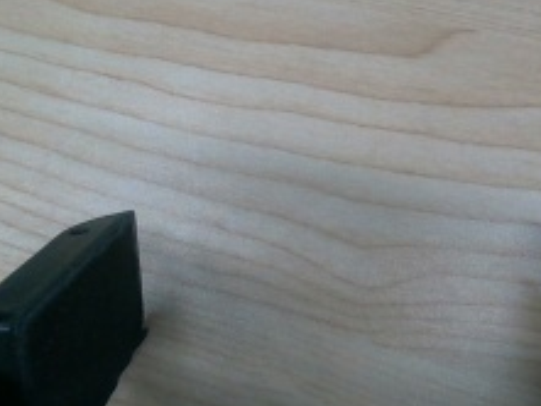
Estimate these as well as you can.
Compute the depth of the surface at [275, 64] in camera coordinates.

Looks like 13.2 cm.

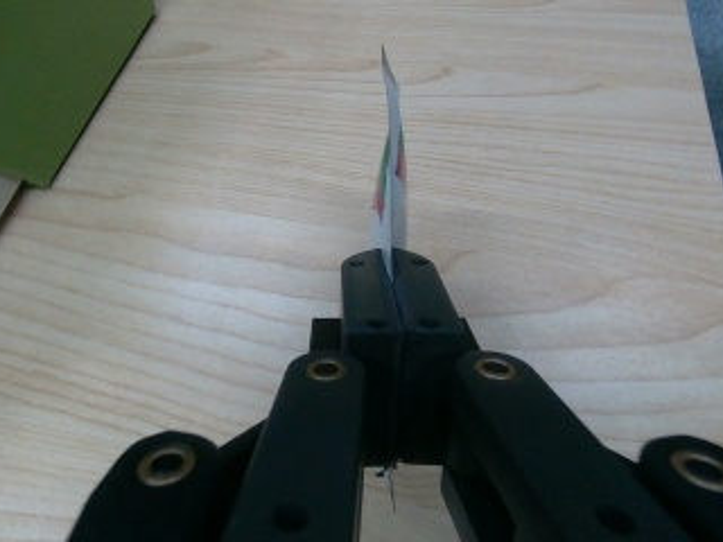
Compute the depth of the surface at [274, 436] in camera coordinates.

Looks like 5.9 cm.

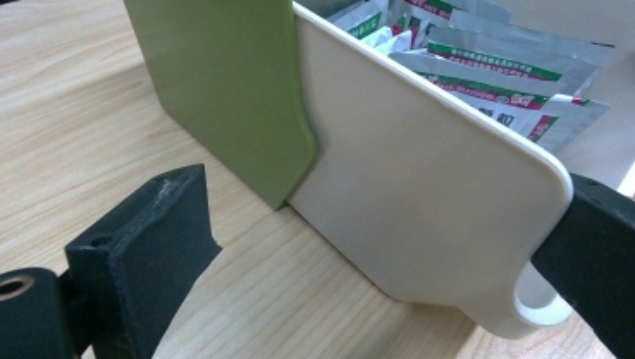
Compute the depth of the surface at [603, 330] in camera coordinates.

Looks like 6.4 cm.

